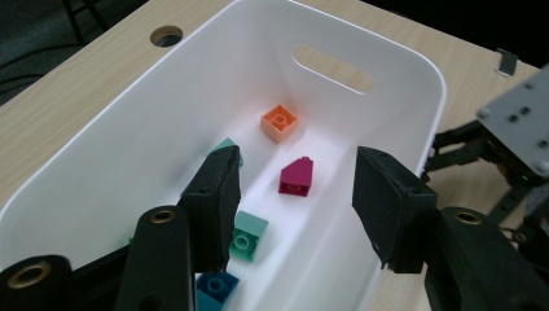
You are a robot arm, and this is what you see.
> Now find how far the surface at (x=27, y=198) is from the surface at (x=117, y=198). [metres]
0.070 m
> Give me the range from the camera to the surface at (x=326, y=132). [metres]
0.330 m
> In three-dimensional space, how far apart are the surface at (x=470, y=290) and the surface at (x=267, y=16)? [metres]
0.251 m
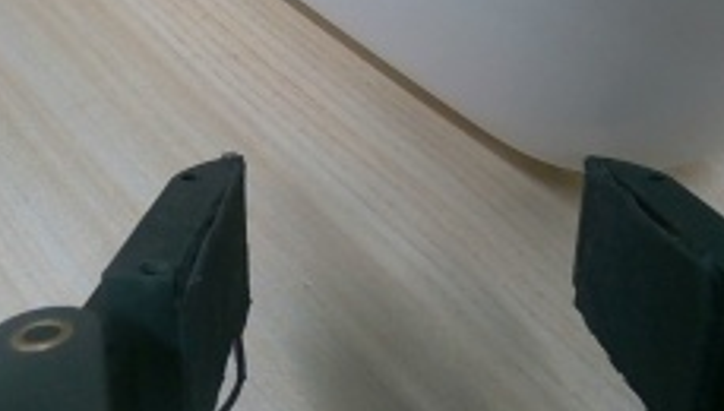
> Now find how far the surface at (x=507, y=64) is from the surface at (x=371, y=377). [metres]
0.059 m
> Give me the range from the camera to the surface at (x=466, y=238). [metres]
0.131 m
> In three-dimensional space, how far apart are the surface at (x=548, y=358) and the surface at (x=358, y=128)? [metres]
0.058 m
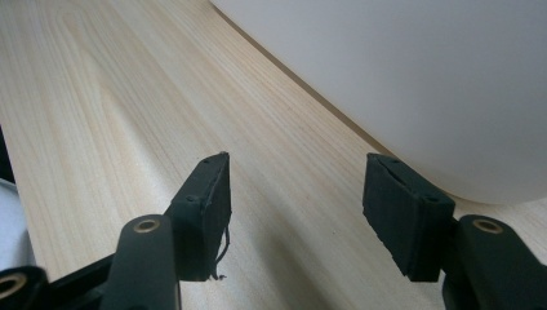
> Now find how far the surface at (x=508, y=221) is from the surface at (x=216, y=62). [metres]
0.175 m
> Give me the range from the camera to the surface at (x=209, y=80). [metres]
0.177 m
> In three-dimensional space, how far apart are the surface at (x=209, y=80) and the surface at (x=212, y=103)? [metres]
0.019 m
